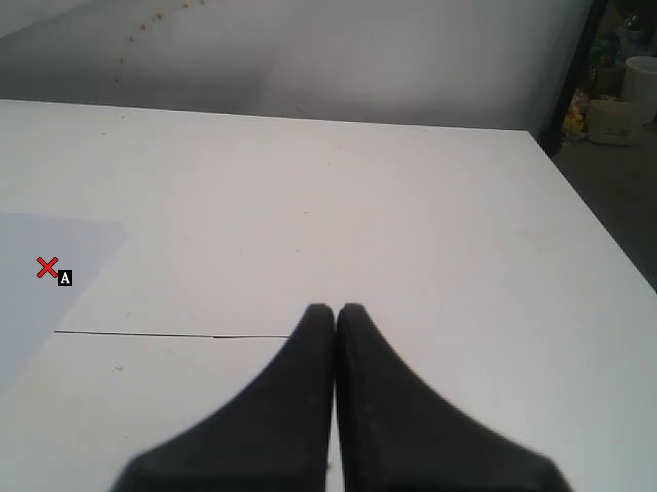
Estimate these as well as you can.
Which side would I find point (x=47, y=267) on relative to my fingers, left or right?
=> Left
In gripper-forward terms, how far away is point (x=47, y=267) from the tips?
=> 25.9 cm
